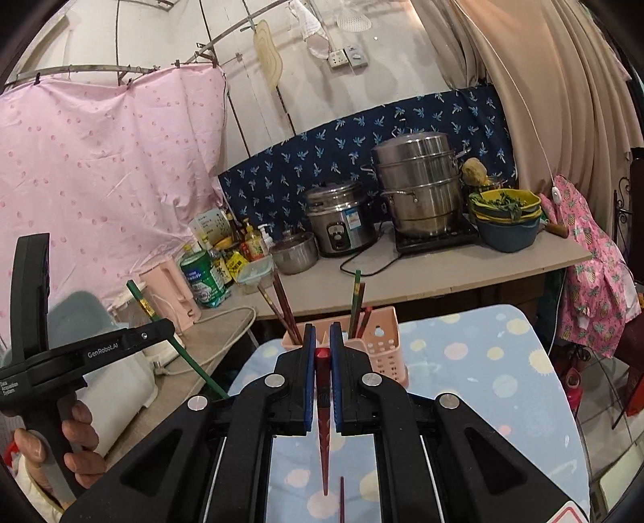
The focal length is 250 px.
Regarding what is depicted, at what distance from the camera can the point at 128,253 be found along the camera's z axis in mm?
697

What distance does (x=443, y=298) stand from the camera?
0.680 metres

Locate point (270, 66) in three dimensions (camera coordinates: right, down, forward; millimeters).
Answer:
(-224, -860, 776)

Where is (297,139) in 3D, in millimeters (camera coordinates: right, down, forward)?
(-120, -602, 1035)

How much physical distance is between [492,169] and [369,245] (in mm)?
630

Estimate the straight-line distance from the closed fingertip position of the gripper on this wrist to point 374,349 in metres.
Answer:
0.321

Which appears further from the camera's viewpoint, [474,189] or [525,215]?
[474,189]

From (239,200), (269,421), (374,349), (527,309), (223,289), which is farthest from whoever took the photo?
(239,200)

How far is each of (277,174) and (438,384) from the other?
1109mm

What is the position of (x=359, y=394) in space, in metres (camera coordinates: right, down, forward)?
(0.011, 0.040, 0.073)

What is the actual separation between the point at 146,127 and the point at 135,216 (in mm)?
449

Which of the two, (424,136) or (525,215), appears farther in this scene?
(424,136)

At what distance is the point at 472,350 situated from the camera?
1.315ft

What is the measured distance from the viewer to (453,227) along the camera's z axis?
2.400 ft

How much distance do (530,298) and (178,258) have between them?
54.38 inches

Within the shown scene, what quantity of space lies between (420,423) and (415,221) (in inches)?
29.62

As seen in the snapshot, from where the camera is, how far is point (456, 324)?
48.3 centimetres

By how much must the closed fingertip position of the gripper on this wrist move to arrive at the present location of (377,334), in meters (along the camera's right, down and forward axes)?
(0.091, 0.074, 0.285)

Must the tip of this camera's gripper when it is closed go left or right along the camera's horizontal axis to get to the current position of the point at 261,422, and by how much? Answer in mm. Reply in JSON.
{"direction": "left", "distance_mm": 18}

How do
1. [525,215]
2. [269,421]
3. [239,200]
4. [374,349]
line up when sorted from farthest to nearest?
[239,200] → [525,215] → [374,349] → [269,421]

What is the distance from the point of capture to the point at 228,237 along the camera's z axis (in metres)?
1.185

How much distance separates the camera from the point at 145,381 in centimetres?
42.4

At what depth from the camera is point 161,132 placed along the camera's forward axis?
2.717ft

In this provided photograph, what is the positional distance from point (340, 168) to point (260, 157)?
1.322 ft

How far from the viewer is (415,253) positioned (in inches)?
30.80

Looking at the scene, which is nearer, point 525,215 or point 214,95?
point 525,215

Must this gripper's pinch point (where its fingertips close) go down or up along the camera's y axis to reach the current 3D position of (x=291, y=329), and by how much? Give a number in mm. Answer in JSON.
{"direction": "down", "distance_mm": 67}
